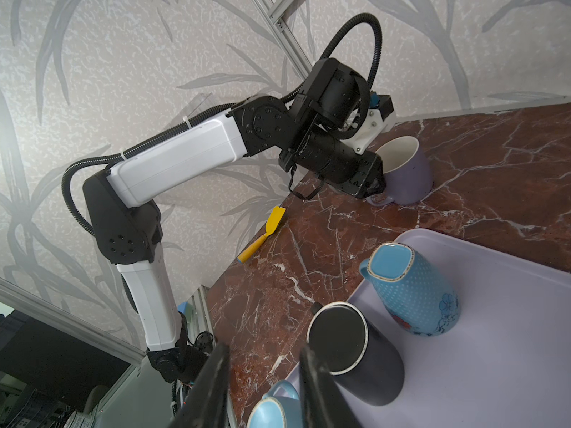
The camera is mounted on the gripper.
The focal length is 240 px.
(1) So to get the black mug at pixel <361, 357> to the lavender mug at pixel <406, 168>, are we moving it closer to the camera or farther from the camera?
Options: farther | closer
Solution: farther
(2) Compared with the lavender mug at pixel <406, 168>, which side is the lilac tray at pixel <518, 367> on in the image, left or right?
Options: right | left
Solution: right
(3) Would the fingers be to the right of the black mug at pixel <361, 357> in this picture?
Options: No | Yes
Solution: No
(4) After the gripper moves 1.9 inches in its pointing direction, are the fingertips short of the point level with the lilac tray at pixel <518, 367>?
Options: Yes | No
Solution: Yes
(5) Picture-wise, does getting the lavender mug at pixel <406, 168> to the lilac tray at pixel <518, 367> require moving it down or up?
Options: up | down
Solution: down
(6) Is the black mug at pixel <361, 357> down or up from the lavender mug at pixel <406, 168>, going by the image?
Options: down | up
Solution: down
